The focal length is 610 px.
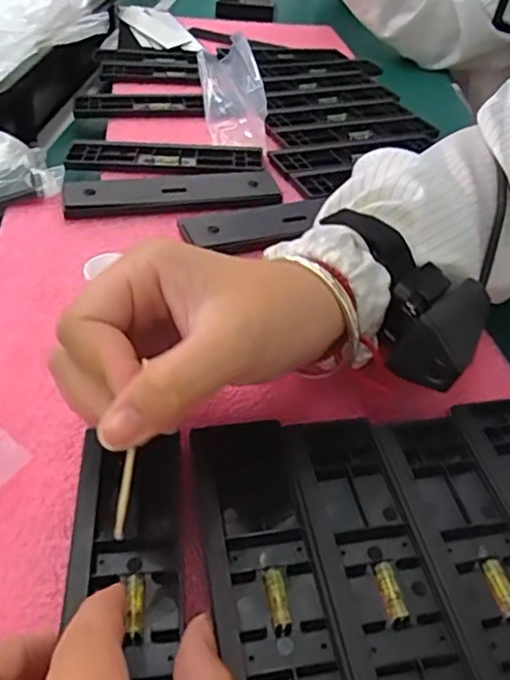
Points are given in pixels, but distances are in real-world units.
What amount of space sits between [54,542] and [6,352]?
0.119 m

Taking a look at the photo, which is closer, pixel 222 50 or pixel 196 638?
pixel 196 638

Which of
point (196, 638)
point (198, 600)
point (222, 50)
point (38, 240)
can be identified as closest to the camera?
point (196, 638)

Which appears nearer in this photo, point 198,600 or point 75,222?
point 198,600

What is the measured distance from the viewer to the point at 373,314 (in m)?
0.287

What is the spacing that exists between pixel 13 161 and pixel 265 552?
1.137 feet

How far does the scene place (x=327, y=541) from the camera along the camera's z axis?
252 millimetres

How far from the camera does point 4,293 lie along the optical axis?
360mm

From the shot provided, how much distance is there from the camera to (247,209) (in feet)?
1.457

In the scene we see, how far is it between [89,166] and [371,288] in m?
0.291

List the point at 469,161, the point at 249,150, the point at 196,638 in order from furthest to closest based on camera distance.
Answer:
the point at 249,150
the point at 469,161
the point at 196,638

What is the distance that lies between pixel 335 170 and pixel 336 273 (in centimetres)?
24.2

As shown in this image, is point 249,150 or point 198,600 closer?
point 198,600

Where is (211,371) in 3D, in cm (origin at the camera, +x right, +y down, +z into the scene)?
(-1.5, 1.1, 21.3)

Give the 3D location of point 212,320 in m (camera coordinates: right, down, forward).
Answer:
(-0.016, -0.007, 0.227)

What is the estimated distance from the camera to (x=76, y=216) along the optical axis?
0.422 m

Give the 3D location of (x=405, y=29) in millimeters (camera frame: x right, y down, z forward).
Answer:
(195, -402, 767)

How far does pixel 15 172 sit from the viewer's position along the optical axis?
44.0cm

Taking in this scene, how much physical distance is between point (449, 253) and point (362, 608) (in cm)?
17.3

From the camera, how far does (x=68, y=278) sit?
1.227ft

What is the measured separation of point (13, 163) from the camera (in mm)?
445

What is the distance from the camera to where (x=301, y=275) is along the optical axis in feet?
0.877

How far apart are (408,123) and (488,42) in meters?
0.287
